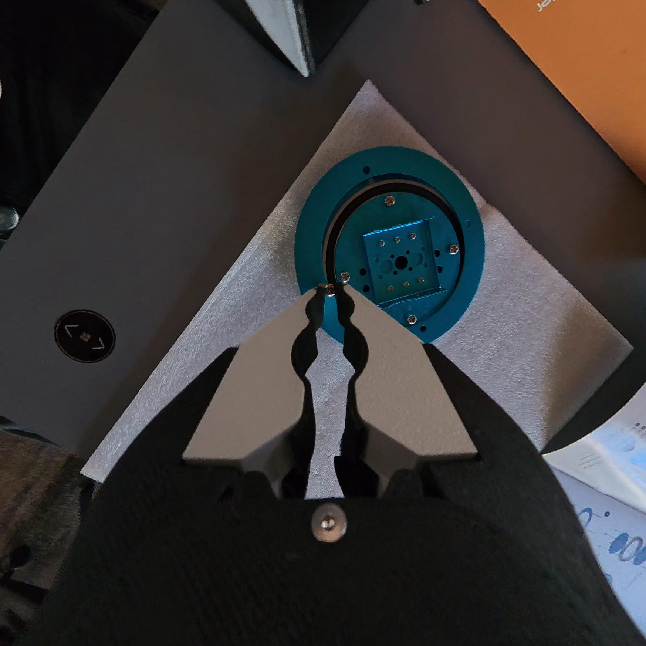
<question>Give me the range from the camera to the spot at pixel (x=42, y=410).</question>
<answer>Roughly 20 centimeters.</answer>
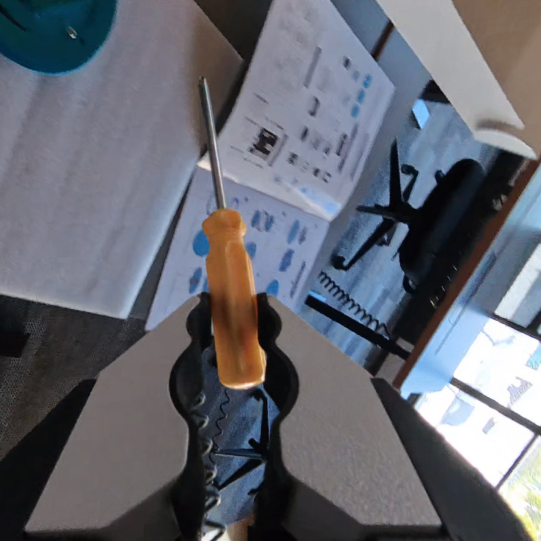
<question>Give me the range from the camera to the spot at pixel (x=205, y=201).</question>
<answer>Roughly 49 centimeters.</answer>
